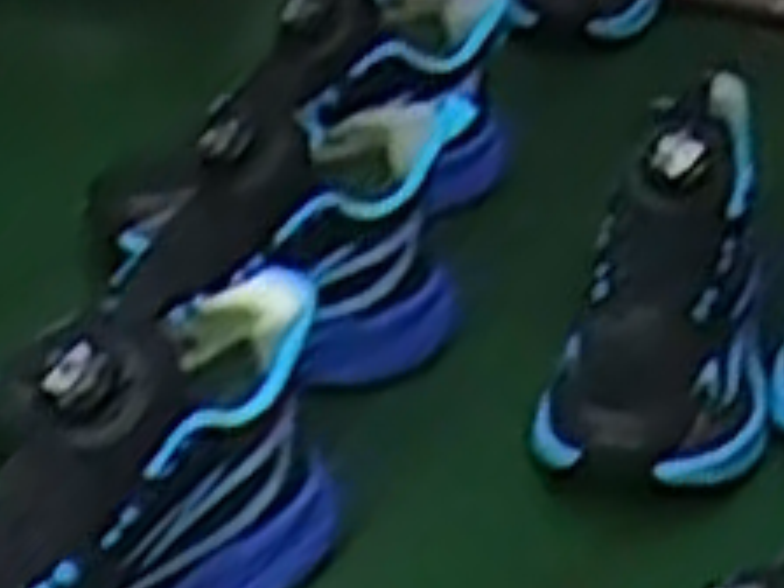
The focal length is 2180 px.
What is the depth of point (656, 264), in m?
0.873
